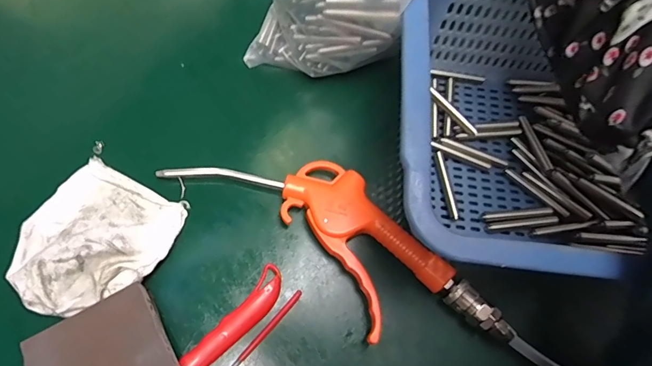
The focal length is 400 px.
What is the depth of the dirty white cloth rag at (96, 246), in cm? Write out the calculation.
Edges: (24, 307), (146, 187)
Physical size ≈ 12.6 cm
Size in the image = √((146 - 24)² + (307 - 187)²) = 171 px
Distance from the camera = focal length · physical size / size in the image = 400 · 12.6 / 171 = 29.5 cm
